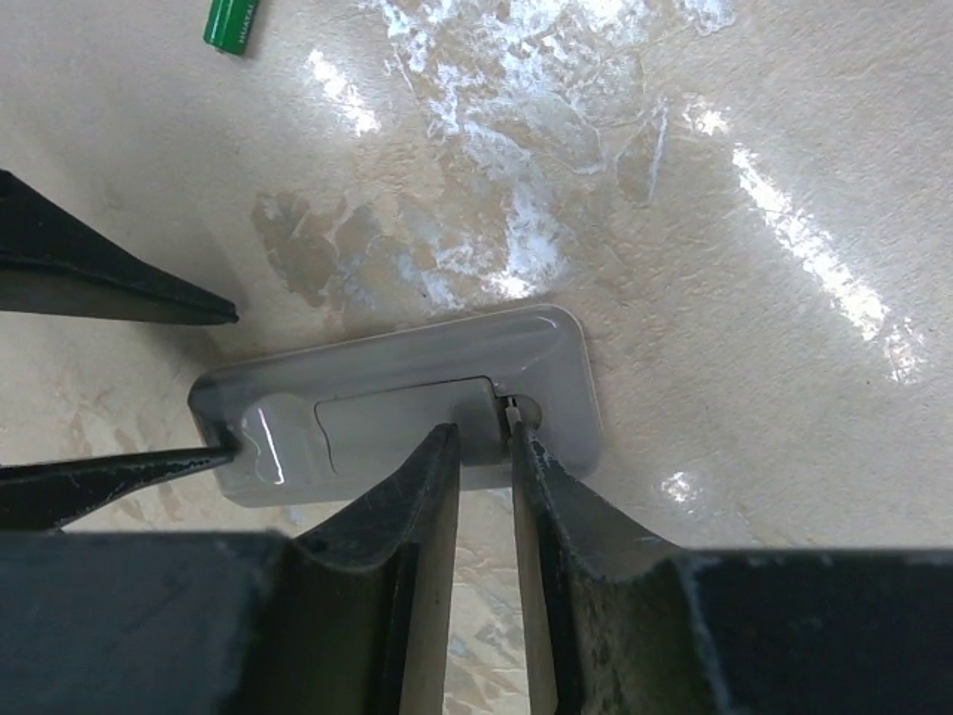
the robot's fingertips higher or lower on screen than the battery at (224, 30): Lower.
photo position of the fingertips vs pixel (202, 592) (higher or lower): Higher.
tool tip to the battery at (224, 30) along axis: 9.2 centimetres.
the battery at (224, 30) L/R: Left.
